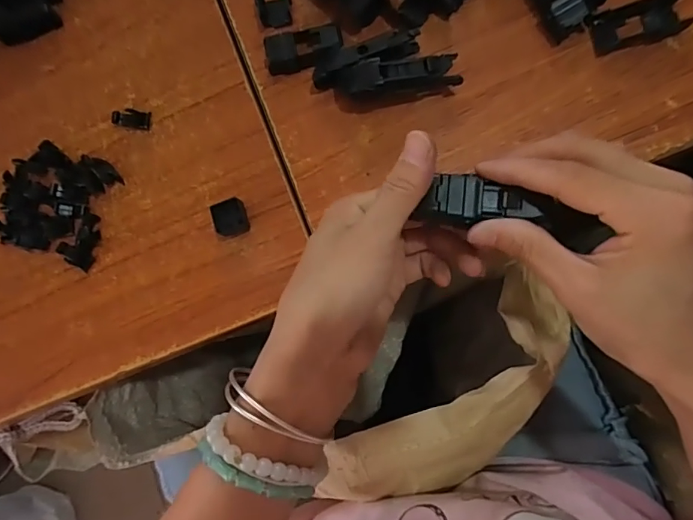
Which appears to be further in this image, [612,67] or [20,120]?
[20,120]

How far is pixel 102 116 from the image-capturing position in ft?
1.12

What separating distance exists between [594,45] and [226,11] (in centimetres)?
25.0

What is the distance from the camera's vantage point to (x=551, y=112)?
308mm

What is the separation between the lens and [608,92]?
304 millimetres

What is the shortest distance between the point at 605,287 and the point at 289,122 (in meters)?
0.22

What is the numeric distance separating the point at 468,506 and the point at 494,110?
0.25 meters

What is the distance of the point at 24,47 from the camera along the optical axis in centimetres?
35.5

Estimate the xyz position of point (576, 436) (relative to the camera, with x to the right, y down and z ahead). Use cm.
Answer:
(18.8, 14.5, 39.2)

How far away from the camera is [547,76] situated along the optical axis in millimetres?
312

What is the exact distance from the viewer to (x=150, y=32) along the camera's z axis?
346mm

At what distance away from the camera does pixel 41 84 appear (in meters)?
0.35

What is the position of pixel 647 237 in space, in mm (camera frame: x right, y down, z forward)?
(112, -8, 177)

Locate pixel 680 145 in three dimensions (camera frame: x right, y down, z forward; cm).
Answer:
(20.8, -7.1, 29.7)

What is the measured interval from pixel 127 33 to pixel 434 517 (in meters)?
0.39

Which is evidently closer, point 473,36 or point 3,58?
point 473,36

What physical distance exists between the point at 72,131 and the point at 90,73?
0.04 meters

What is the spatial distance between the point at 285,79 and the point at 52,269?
0.21 metres

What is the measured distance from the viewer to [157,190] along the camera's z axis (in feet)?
1.08

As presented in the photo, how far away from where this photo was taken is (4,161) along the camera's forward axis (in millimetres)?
343
